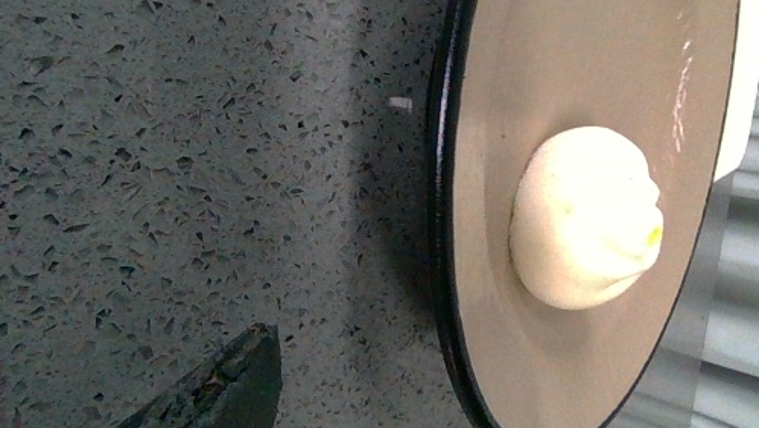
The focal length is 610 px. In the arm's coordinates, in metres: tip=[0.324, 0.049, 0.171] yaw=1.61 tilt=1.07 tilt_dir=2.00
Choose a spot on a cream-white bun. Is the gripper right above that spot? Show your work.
Cream-white bun: at (589, 224)
Spot straight below the gripper: (235, 275)
Offset right in the image ≈ 0.078 m
Offset up in the image ≈ 0.004 m
Image right, in the arm's axes = (cos(yaw), sin(yaw)) = (cos(1.61), sin(1.61)) = (-0.039, 0.999)
Image up, in the arm's axes = (-sin(yaw), cos(yaw)) = (-0.999, -0.039)
Move = offset right × image right + offset up × image up = 0.078 × (-0.039, 0.999) + 0.004 × (-0.999, -0.039) = (-0.007, 0.078) m
Target = tip + move = (0.324, 0.049) + (-0.007, 0.078) = (0.317, 0.127) m
Length of the move = √((-0.007)² + 0.078²) = 0.078 m
Lined up (within 0.02 m)? 0.078 ≥ 0.02, so no
